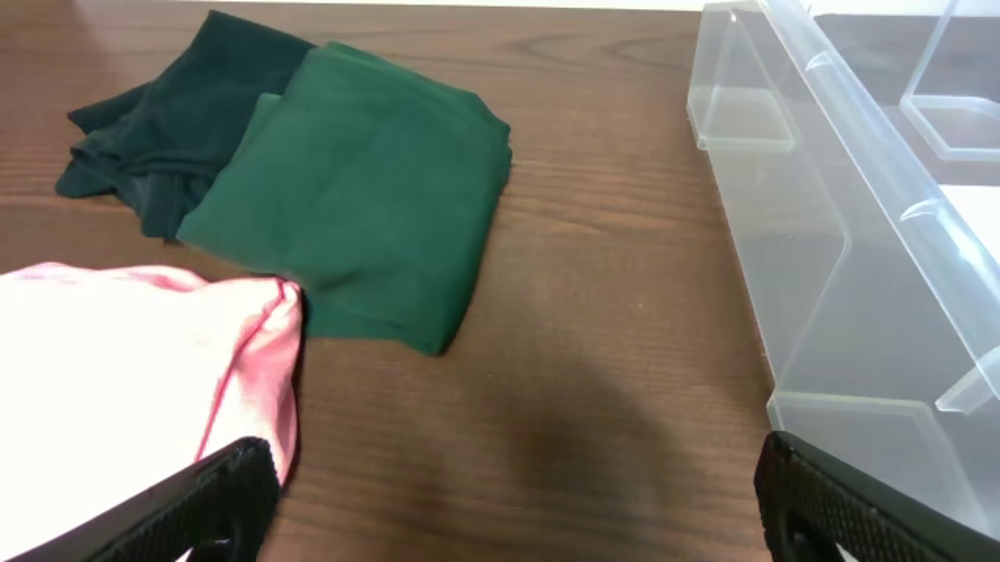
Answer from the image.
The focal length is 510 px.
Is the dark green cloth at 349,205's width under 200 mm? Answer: yes
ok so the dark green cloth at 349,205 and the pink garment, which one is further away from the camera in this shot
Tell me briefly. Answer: The dark green cloth, I'd say.
